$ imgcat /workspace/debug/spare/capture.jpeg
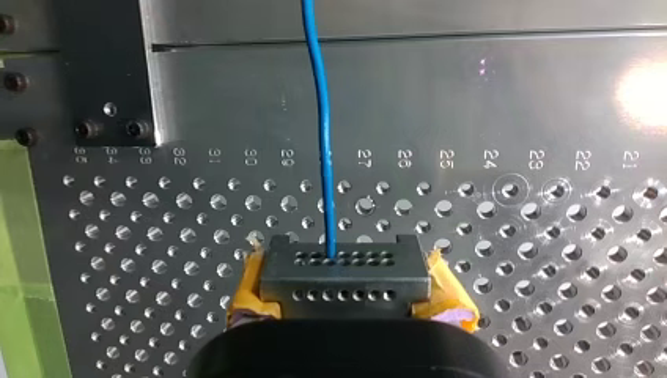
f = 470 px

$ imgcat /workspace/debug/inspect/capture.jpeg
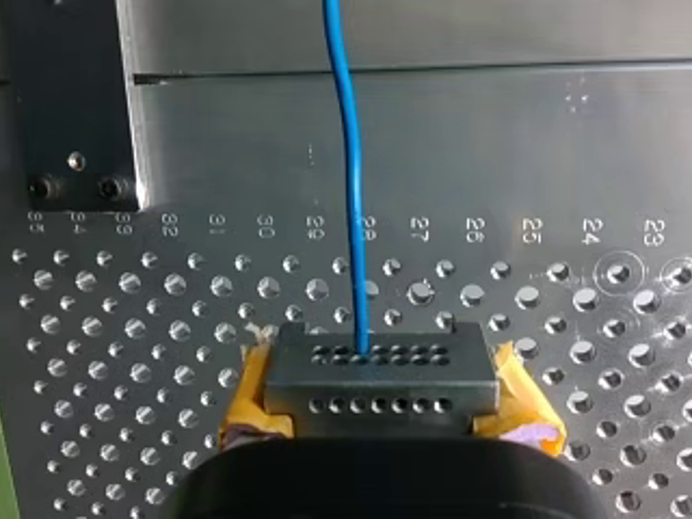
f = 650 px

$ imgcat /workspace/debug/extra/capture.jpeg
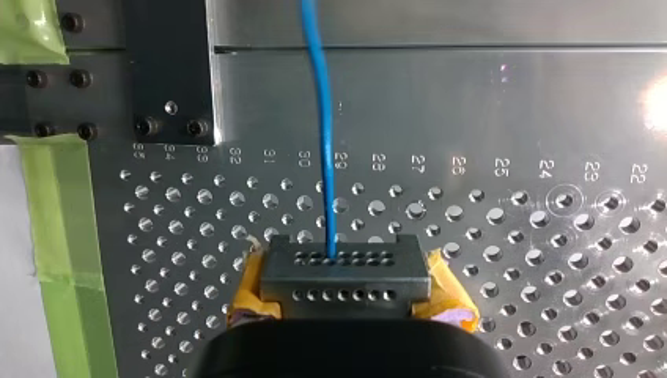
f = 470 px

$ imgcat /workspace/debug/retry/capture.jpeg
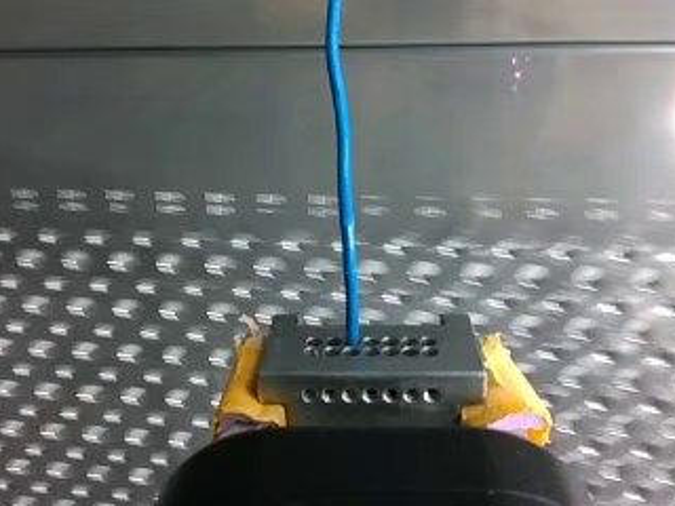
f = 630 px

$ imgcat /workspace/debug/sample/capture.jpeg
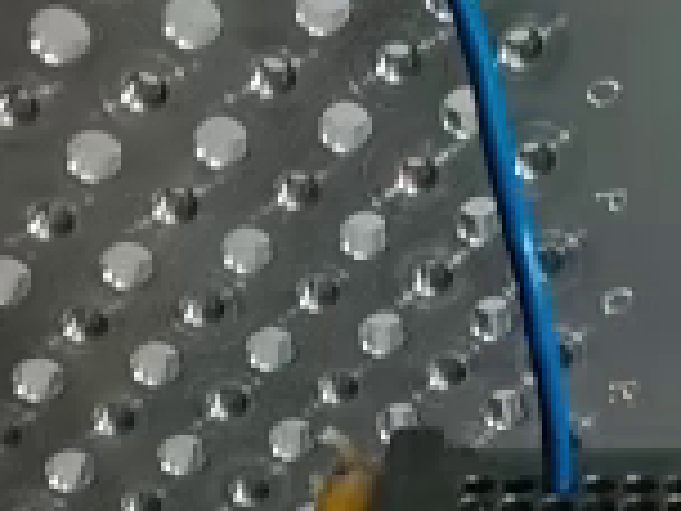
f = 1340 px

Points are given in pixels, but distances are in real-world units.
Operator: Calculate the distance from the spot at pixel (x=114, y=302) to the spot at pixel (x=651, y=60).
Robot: 10.0 cm
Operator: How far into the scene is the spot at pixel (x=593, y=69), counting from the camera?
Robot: 21.8 cm
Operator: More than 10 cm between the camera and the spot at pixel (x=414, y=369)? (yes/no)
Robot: yes
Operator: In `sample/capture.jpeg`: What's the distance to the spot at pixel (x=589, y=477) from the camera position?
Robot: 11.9 cm
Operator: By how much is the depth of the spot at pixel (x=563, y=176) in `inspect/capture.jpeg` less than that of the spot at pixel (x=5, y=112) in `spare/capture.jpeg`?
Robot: 4.4 cm
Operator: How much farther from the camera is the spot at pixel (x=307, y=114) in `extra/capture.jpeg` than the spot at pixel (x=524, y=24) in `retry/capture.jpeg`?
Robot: 3.7 cm
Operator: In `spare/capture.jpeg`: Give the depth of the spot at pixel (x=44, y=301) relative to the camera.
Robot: 29.8 cm
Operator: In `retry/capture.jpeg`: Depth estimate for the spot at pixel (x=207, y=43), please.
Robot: 22.9 cm
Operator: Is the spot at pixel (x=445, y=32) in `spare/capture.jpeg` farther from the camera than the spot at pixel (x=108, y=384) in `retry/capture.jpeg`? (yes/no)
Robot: no
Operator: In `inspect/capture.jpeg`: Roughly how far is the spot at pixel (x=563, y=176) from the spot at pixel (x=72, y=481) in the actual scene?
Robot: 25.4 cm
